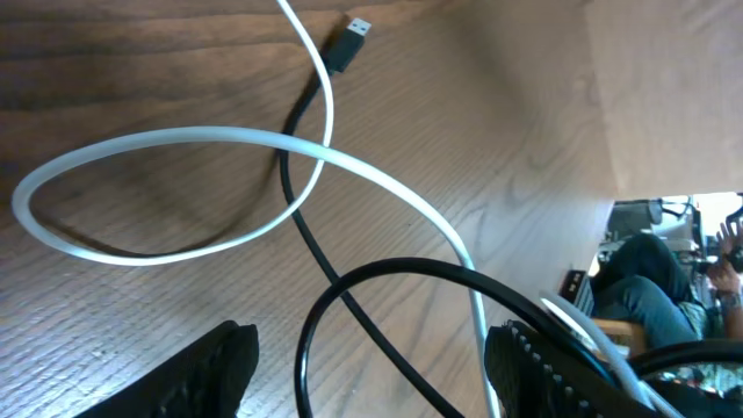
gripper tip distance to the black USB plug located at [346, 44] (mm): 196
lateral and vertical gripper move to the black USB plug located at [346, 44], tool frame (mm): 17 left; 61 up
